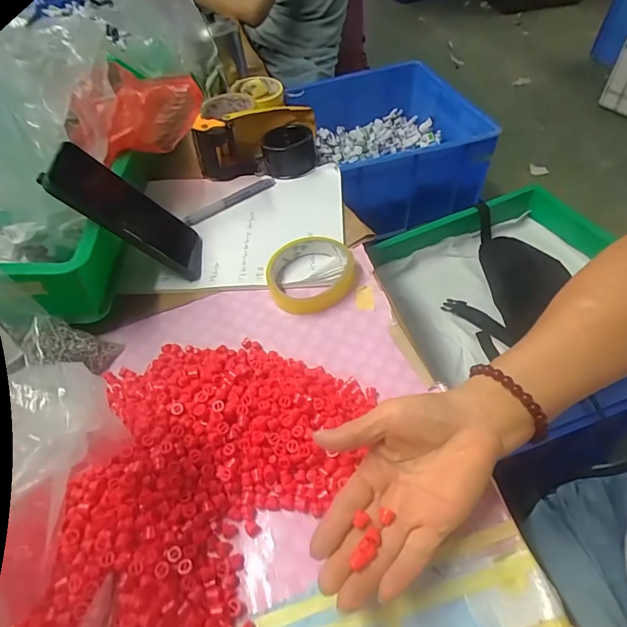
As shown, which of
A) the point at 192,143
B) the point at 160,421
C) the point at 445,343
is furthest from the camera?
the point at 445,343

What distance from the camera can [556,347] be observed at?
0.294 m

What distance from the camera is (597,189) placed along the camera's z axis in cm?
177.9

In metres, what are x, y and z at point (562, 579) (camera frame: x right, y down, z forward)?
(0.189, 0.202, 0.324)

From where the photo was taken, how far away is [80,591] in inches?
10.69

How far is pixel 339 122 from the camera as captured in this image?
1.275m

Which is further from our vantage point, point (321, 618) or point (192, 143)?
point (192, 143)

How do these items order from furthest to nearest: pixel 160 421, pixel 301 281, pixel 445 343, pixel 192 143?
pixel 445 343 → pixel 192 143 → pixel 301 281 → pixel 160 421

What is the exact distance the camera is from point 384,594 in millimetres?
237

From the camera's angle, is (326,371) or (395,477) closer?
(395,477)

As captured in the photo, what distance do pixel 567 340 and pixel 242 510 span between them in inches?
10.34

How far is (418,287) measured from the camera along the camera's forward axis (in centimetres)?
86.6

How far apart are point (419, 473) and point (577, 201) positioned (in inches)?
74.41

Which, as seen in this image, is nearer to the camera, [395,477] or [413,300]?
[395,477]

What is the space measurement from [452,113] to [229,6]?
95.0 cm

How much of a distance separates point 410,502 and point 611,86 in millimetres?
2694

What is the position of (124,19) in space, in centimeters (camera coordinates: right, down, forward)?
(-31.6, -49.1, 71.4)

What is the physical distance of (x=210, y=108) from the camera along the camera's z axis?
692 mm

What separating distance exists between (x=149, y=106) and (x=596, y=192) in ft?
6.159

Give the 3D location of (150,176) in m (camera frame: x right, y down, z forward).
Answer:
(-0.245, -0.206, 0.644)

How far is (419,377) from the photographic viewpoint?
378 millimetres

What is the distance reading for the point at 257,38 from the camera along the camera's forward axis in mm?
1437
